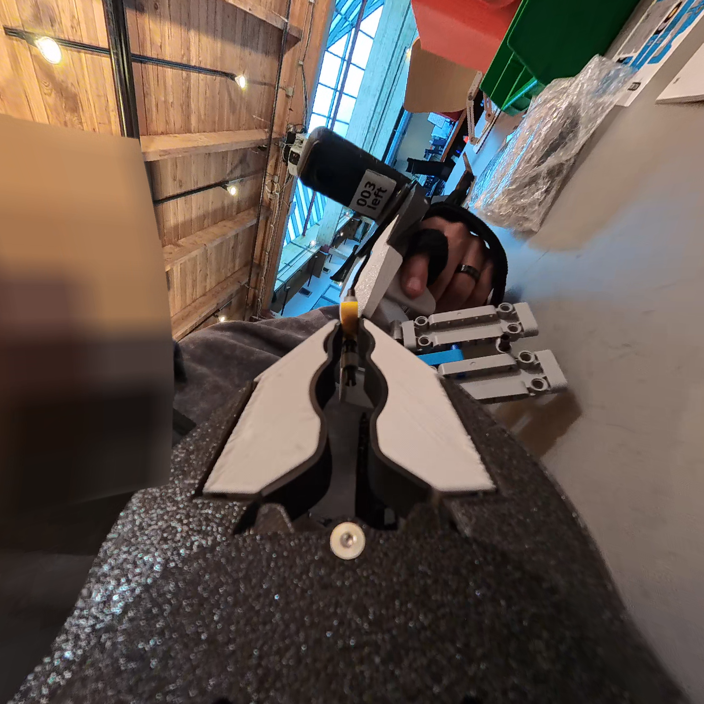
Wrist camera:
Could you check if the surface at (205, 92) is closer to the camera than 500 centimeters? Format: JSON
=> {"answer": true}
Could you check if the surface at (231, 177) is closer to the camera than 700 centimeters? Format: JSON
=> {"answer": true}
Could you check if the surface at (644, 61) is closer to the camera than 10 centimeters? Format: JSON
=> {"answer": false}
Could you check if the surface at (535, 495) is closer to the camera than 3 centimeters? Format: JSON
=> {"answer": false}
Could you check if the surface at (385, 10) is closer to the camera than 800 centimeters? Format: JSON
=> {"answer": true}
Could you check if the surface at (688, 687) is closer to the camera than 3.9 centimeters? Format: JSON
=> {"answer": false}
